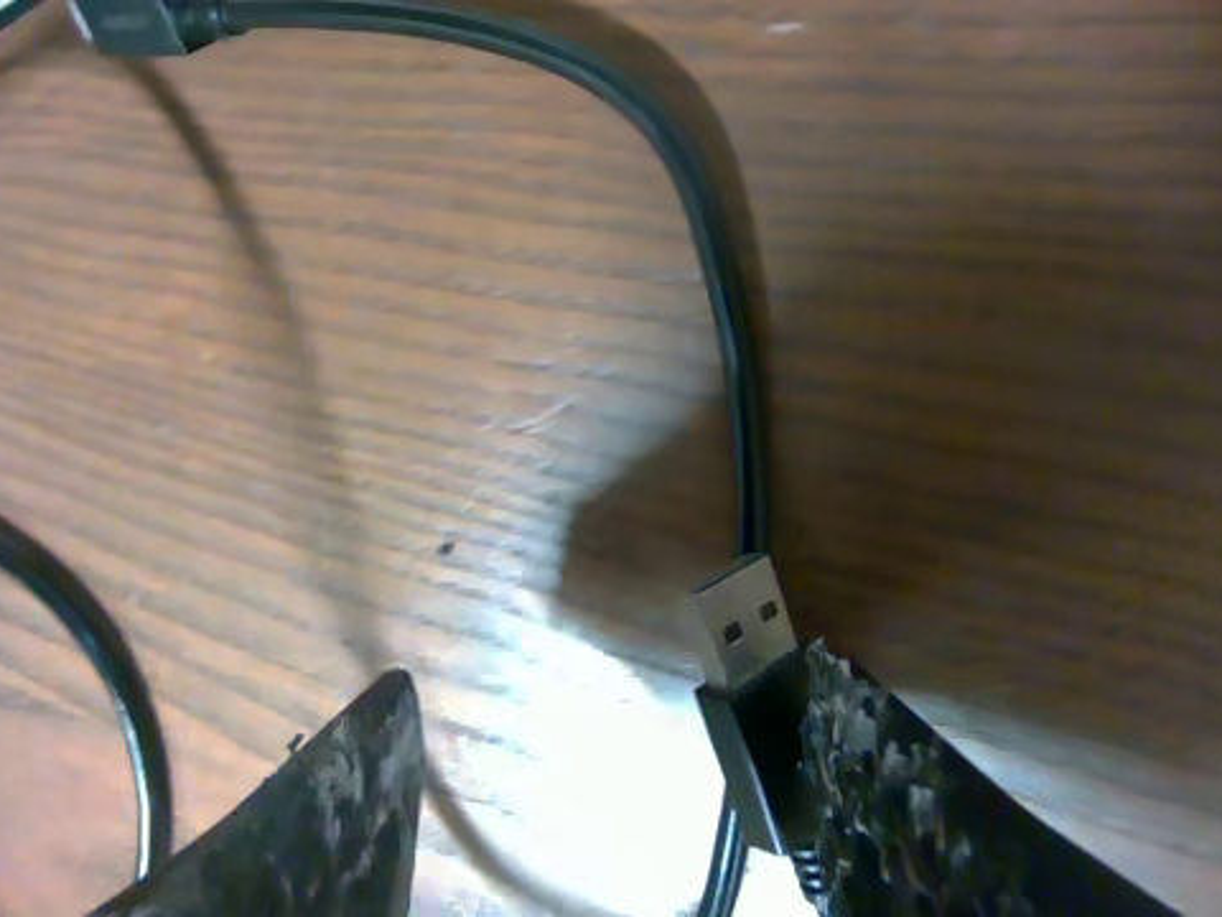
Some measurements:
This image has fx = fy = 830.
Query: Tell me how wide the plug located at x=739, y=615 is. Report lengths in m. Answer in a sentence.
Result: That'd be about 0.013 m.
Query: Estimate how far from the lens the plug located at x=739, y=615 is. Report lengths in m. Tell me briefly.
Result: Approximately 0.102 m.
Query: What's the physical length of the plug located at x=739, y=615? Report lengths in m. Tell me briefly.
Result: Maybe 0.037 m.
